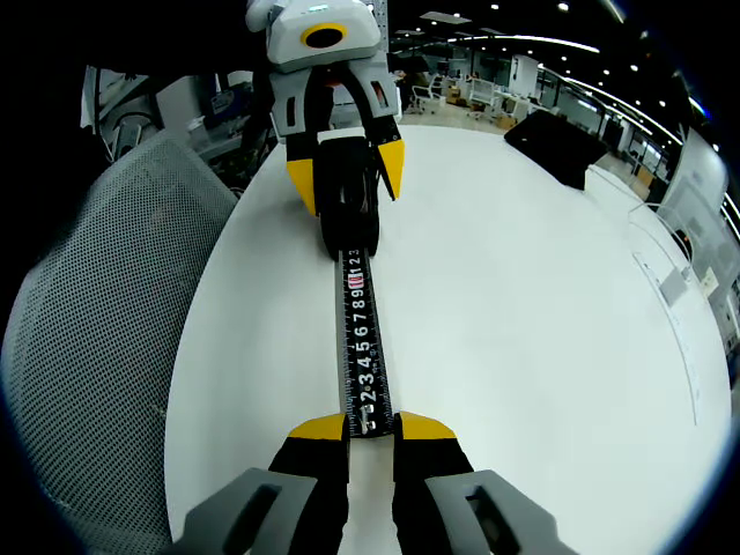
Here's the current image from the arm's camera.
Measured from the camera, is the spot at pixel (x=491, y=149) farther than the spot at pixel (x=510, y=387)? Return a boolean.
True
How much distance separates the camera from the blade at pixel (x=360, y=335)?
14.6 centimeters
The spot at pixel (x=579, y=294): less than 30 centimeters from camera? Return a boolean.
True
I need to know which of the spot at pixel (x=568, y=190) and the spot at pixel (x=283, y=290) is farther from the camera.
The spot at pixel (x=568, y=190)
The spot at pixel (x=291, y=283) and the spot at pixel (x=524, y=459): which is further from the camera?
The spot at pixel (x=291, y=283)
